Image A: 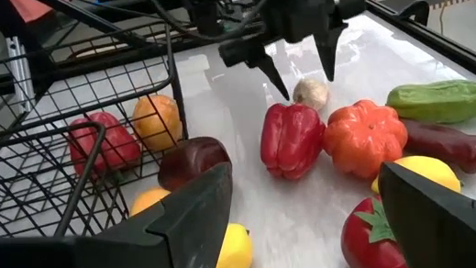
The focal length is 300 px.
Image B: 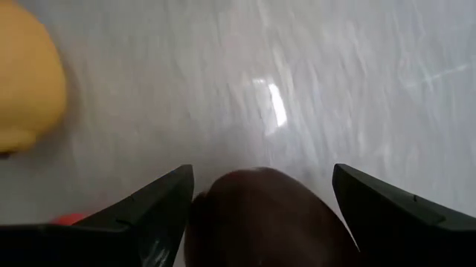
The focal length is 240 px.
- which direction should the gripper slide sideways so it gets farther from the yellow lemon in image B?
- right
